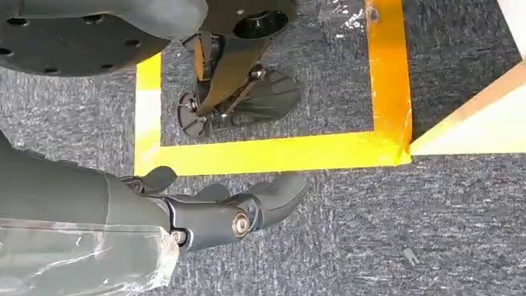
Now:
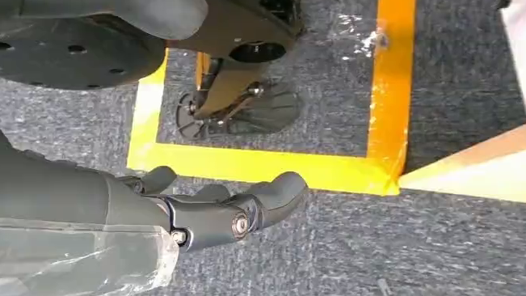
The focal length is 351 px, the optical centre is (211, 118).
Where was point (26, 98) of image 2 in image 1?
[23, 121]
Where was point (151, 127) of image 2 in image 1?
[154, 132]
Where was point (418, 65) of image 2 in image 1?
[412, 33]
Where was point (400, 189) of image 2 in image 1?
[411, 157]
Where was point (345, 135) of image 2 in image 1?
[349, 112]
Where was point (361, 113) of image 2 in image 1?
[362, 88]
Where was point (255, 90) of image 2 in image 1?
[258, 73]
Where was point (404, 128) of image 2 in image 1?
[406, 96]
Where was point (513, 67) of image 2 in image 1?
[504, 22]
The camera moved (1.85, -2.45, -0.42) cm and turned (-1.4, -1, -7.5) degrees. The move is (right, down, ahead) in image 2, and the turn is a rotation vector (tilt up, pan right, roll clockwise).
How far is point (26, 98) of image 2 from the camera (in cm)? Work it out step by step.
Same point in image 1: (23, 121)
Lens distortion: small
With the camera's turn undone = (23, 121) rotated by (1.4, 1, 7.5) degrees = (32, 88)
Shift in y = 88 - 98 = -10 px
Pixels from centre = 88 - 118 = -30 px
Depth = (focal length * move down - pixels from centre * move ahead) / shift = (351 * (-2.45) - (-30) * (-0.42)) / (-10) = (-859.95 - 12.6) / (-10) = -872.55 / (-10) = 87.3 cm
